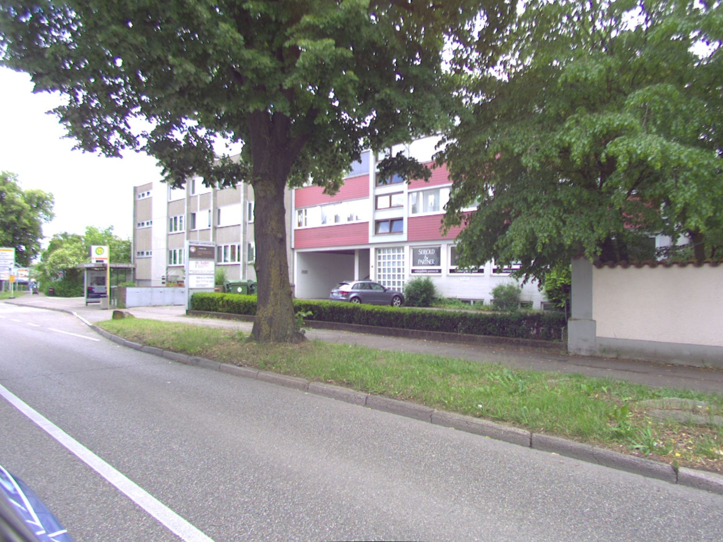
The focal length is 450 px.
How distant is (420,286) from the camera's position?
2459 cm

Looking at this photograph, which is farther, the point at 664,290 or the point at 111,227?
the point at 111,227

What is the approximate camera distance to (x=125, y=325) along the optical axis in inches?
567

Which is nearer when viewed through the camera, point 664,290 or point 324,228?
point 664,290

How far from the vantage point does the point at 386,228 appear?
2967cm

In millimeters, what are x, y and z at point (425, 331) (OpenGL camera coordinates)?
(1597, -1474, -11196)

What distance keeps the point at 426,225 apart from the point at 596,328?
700 inches

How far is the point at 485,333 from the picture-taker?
10.4 meters

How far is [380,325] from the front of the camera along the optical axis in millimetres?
12764

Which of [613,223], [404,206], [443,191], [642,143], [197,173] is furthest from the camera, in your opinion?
[404,206]

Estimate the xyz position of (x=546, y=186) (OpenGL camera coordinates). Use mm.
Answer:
(3472, 1528, -8299)

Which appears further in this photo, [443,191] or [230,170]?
[443,191]

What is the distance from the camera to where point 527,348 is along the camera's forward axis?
9.36 meters

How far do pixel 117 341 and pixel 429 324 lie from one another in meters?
8.19

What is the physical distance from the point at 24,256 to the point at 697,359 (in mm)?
68525

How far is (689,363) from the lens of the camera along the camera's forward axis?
7.44 metres

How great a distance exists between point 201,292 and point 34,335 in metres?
6.90

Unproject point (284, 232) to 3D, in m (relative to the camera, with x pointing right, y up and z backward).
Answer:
(-1.57, 0.75, -9.19)

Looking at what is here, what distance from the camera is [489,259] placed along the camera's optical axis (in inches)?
421

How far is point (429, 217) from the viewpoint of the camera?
84.2ft

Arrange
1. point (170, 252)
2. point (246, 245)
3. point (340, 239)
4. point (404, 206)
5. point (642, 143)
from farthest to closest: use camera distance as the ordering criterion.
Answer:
1. point (170, 252)
2. point (246, 245)
3. point (340, 239)
4. point (404, 206)
5. point (642, 143)

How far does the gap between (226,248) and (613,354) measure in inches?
1478

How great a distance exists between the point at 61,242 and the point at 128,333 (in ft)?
156
